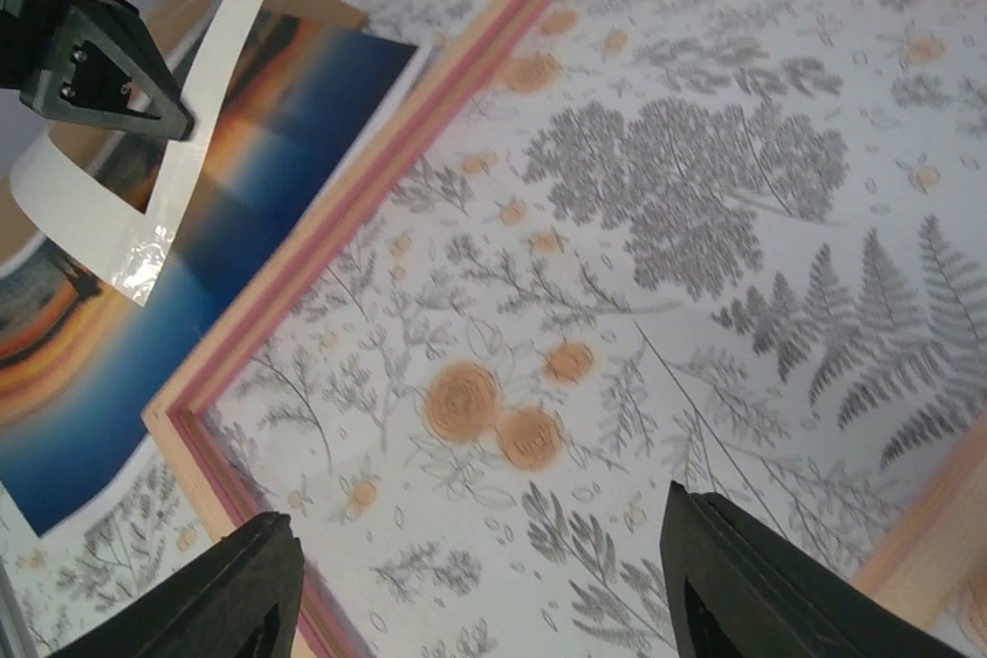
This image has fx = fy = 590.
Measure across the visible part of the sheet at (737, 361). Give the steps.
Actual size ≈ 29.3 cm
Opposite edges: (453, 122), (906, 504)
Apparent size = √((906 - 453)² + (504 - 122)²) = 593 px
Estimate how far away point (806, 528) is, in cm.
20.8
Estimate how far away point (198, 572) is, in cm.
7.1
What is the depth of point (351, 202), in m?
0.354
